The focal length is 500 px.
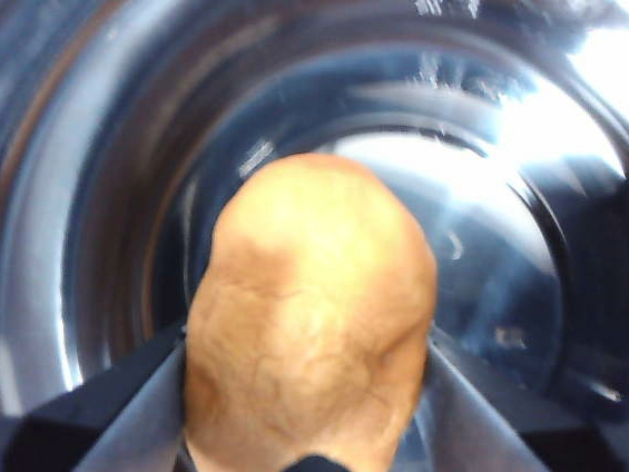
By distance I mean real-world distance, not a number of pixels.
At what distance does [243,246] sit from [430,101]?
9.8 centimetres

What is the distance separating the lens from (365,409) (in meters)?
0.09

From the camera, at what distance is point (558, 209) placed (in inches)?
6.44

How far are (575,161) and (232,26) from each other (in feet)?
0.36

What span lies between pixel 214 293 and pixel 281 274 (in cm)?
1.4

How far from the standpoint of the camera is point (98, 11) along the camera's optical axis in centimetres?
12.8

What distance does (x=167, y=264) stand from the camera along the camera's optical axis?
165mm

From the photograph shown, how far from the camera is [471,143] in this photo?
0.555ft

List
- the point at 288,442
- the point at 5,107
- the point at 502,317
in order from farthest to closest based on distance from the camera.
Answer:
the point at 502,317, the point at 5,107, the point at 288,442

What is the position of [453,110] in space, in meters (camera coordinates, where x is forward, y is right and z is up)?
(0.164, 0.045, 0.041)

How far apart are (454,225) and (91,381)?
131 millimetres

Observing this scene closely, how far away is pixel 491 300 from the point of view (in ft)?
0.58

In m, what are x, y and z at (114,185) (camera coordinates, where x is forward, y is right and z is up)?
(0.147, -0.059, 0.015)

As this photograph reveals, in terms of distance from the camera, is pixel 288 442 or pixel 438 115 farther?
pixel 438 115

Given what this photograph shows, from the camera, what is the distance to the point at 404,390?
0.09 meters

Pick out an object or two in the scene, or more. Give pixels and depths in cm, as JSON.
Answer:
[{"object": "orange-brown potato", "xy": [312, 311], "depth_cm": 8.5}]

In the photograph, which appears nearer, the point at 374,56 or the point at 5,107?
the point at 5,107

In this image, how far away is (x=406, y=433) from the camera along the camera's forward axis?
10.5 centimetres
